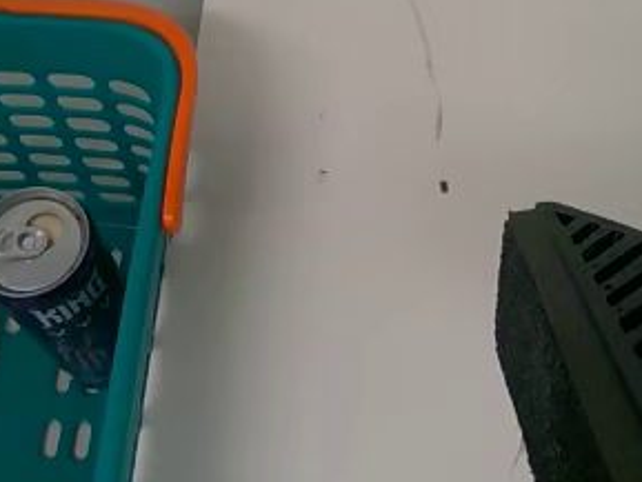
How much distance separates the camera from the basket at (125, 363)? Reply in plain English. The z-distance from the camera to the basket at (125, 363) is 32 centimeters.
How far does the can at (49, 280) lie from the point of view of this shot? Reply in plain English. The can at (49, 280) sits 38 centimeters from the camera.
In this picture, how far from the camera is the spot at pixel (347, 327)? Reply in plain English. The spot at pixel (347, 327) appears at a camera distance of 39 centimeters.
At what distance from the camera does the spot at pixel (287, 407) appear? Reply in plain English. The distance from the camera to the spot at pixel (287, 407) is 37 centimeters.
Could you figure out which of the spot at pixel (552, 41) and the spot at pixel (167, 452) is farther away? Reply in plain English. Of the spot at pixel (552, 41) and the spot at pixel (167, 452), the more remote from the camera is the spot at pixel (552, 41).
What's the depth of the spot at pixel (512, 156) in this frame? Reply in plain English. The spot at pixel (512, 156) sits 42 centimeters from the camera.
